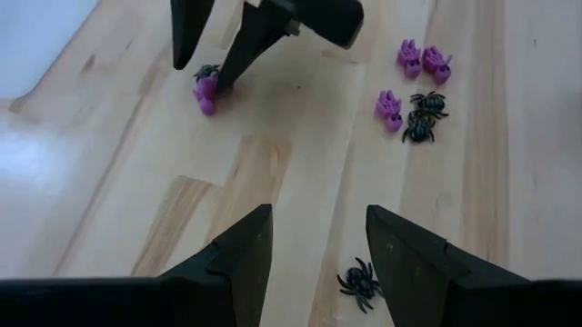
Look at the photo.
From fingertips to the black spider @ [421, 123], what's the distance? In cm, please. 16.8
